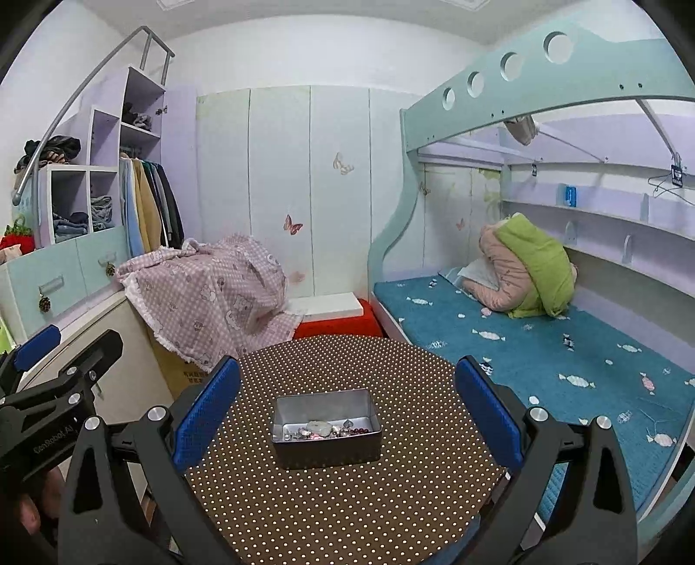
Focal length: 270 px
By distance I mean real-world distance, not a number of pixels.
The Euclidean distance from point (365,360) to point (239,307) measures 773 mm.
From the lens, point (239,307) is about 1136 mm away.
Of point (484,100) and point (426,120), the one nearer the lens is point (484,100).
Between point (484,100) and point (477,340), the distance is 1037 mm.
Of point (365,360) and point (477,340), the one farther from the camera is point (477,340).
From the viewpoint of this photo, point (275,269) is 1462 mm away.
